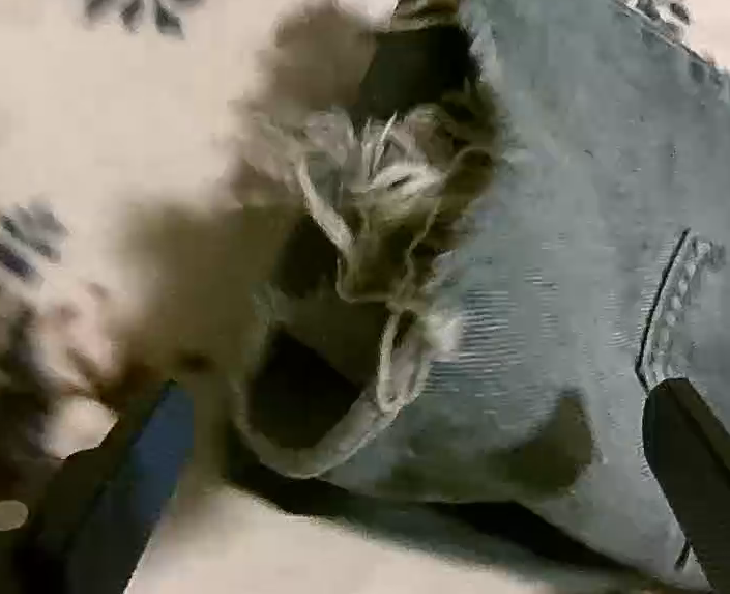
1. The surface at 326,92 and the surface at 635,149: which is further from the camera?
the surface at 326,92
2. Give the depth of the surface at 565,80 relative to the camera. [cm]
17.5 cm
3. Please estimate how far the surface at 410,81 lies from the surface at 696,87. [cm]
11.4 cm
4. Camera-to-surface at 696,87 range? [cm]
20.4 cm
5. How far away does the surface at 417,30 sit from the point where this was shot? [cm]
18.5 cm
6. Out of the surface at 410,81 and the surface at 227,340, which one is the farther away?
the surface at 227,340
